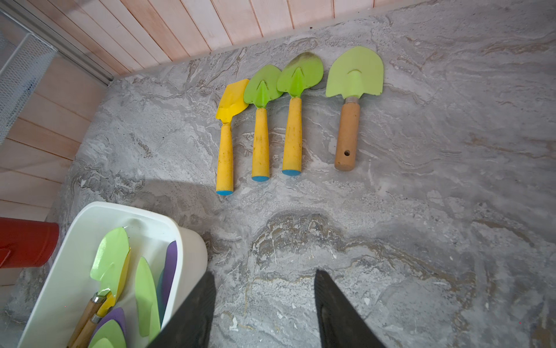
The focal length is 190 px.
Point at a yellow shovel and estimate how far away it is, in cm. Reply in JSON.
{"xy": [232, 104], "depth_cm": 31.5}
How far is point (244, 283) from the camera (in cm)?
24.7
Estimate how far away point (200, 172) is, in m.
0.336
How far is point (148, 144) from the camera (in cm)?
41.6
